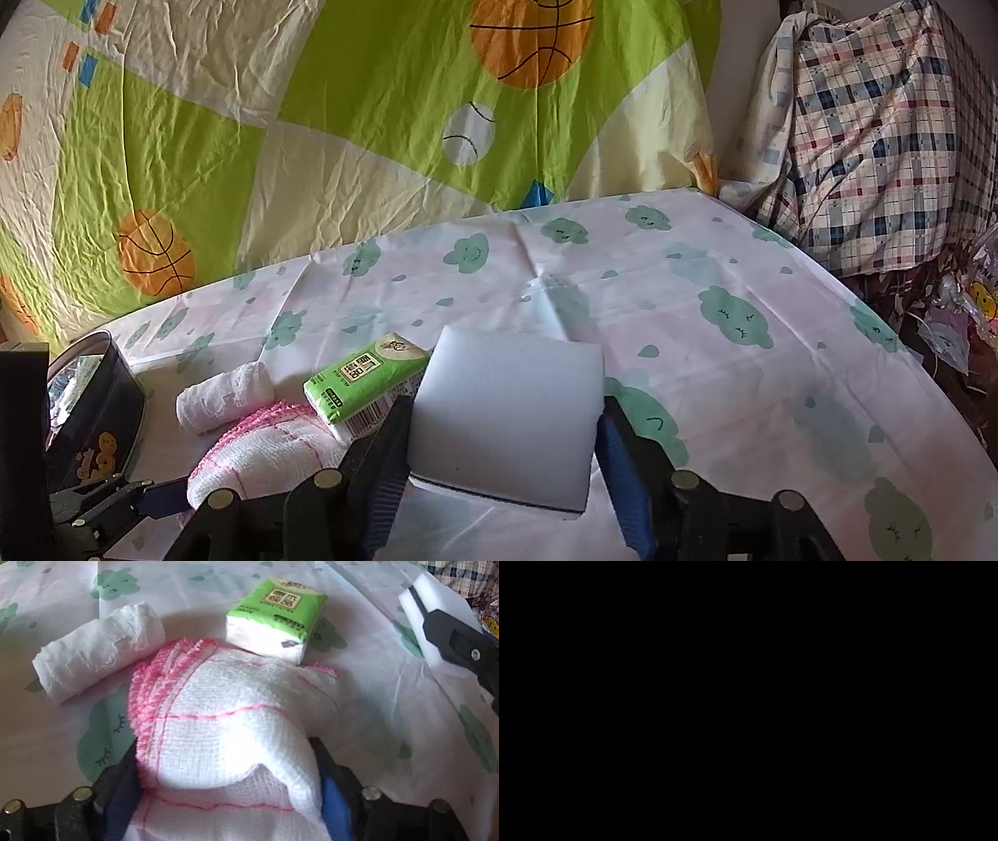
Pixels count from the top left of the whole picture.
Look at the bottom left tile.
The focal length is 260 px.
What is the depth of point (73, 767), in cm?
11.1
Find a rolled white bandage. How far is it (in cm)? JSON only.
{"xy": [98, 653], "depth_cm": 12.8}
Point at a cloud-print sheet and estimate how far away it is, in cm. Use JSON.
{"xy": [362, 623], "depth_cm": 20.2}
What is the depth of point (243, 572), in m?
0.233
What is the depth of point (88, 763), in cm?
11.3
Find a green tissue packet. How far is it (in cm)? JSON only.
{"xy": [274, 621], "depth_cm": 14.4}
